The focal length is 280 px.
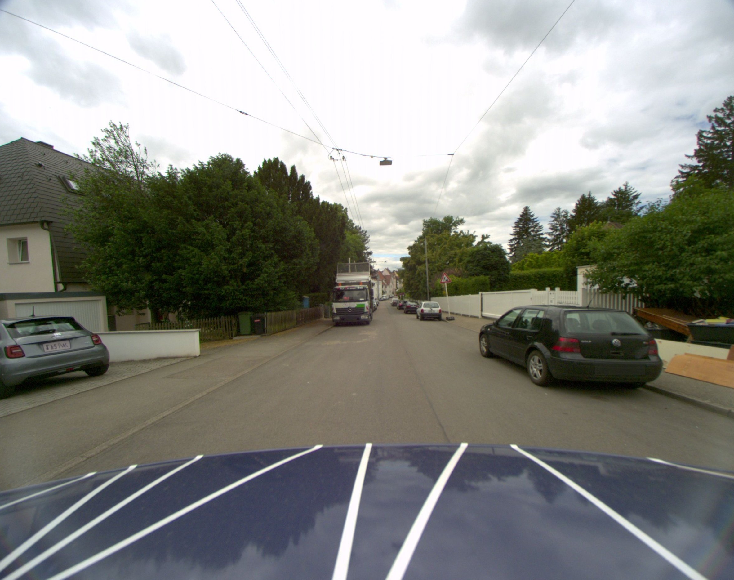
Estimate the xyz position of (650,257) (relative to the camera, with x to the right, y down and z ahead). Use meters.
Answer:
(7.82, -0.87, 7.77)

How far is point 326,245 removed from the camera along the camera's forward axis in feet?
62.0

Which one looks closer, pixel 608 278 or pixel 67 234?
pixel 608 278

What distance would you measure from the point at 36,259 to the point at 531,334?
66.0 feet

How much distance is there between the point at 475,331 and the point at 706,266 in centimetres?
848

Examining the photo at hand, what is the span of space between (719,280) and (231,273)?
14.0 meters

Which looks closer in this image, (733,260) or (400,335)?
(733,260)

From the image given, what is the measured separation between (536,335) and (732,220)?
488 centimetres

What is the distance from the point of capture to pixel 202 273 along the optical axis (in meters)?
10.4

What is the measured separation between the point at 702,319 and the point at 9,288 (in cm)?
2650

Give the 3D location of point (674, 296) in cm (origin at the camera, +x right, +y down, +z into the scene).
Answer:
(726, 15, 660)

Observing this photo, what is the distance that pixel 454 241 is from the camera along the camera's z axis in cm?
4018

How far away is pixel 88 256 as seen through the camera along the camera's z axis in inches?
548

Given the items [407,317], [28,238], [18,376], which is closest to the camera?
[18,376]

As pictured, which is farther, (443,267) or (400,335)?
(443,267)

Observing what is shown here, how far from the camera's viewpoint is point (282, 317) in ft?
46.5

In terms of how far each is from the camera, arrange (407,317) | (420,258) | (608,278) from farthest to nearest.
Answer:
(420,258) > (407,317) > (608,278)

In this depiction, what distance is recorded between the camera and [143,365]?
8.04m

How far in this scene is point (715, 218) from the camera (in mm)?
5976

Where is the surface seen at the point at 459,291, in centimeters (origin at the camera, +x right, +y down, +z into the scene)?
(844, 20, 2558)

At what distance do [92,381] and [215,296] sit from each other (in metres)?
5.32

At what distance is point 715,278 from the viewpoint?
581cm

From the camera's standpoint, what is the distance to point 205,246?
10701 mm
